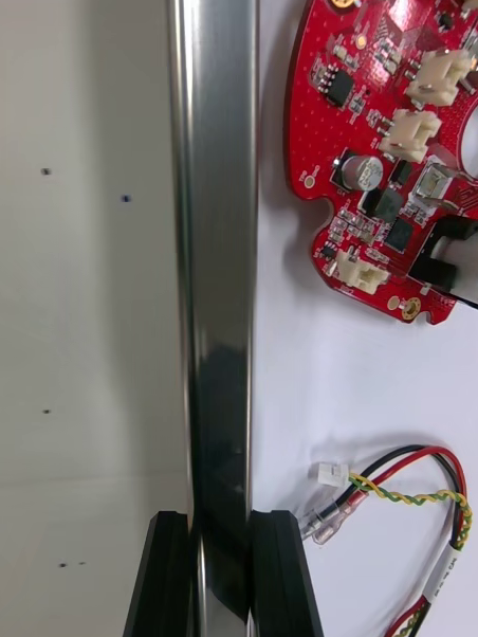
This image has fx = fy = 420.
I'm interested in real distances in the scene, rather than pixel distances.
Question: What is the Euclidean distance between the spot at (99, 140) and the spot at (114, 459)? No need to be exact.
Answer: 4 inches.

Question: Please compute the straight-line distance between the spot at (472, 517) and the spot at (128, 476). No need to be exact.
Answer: 6 inches.

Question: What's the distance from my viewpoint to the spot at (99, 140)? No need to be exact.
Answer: 4 inches.

